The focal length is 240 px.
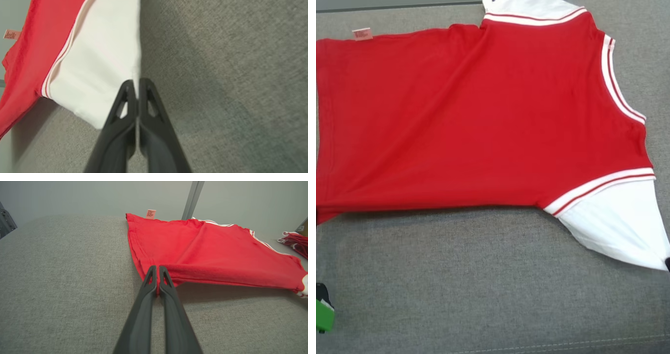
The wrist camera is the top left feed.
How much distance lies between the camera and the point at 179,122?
0.489 ft

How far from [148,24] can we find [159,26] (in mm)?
11

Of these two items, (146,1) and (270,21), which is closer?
(270,21)

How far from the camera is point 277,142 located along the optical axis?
4.46 inches

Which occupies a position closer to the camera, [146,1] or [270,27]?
[270,27]

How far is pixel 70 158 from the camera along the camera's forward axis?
0.26 meters

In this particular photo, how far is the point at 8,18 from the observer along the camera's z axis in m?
0.83

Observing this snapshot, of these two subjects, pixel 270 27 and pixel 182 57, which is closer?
pixel 270 27

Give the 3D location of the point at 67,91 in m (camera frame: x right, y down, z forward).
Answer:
(-0.069, 0.004, 0.190)

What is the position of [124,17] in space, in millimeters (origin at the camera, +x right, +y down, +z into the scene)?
(-19, -45, 154)

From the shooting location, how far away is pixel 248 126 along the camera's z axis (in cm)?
12.1

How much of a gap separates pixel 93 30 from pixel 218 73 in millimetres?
94

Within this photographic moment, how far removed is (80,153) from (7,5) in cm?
77.7

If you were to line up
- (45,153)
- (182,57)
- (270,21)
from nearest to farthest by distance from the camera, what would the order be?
1. (270,21)
2. (182,57)
3. (45,153)

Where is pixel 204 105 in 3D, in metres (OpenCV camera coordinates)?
(0.027, 0.010, 0.136)

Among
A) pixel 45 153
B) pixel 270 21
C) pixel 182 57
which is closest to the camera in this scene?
pixel 270 21

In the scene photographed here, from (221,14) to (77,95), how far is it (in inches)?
4.56

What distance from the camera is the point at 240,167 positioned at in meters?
0.13

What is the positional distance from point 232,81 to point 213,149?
0.04 m

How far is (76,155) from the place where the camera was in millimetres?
248

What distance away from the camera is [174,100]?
0.15m

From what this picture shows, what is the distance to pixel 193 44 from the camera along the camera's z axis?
0.451 ft

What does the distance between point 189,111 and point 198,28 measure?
47mm
